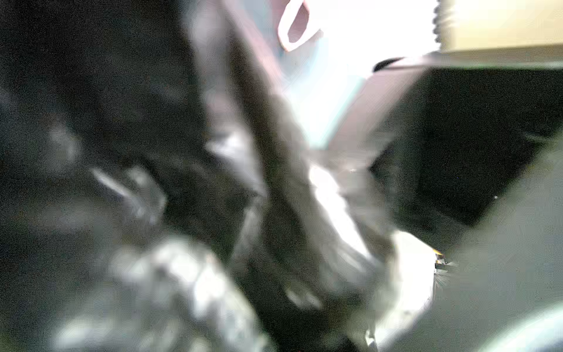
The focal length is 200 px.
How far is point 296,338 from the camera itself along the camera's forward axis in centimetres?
6.8

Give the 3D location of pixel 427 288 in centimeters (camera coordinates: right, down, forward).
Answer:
(4.1, 3.1, 5.5)

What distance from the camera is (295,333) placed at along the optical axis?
2.72 inches

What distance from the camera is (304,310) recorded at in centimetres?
7.2

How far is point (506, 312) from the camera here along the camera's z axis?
52 mm

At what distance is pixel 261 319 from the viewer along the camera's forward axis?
2.80 inches

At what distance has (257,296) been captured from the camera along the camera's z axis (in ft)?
0.253

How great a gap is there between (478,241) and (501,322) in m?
0.020

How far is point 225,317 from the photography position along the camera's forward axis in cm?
6.8

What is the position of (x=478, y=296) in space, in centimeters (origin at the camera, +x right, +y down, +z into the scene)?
(5.7, 3.4, 5.6)

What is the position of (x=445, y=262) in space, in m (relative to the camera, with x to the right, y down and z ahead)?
(0.069, 0.035, 0.081)

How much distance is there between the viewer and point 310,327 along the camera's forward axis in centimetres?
6.2

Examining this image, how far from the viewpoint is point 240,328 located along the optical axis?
0.204 ft
